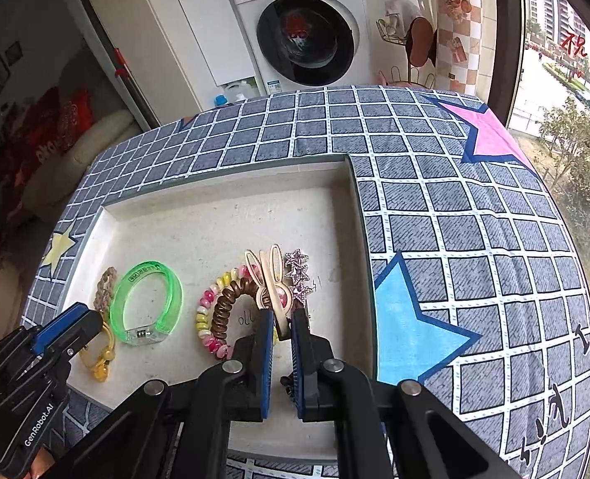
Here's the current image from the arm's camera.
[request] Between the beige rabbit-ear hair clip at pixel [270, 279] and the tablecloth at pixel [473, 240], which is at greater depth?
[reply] the tablecloth
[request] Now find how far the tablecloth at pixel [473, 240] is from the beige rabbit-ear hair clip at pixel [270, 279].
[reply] 0.162 m
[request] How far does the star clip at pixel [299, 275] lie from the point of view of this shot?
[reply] 0.170 m
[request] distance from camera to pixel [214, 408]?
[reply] 0.057 m
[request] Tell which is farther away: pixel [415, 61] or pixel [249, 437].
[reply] pixel [415, 61]
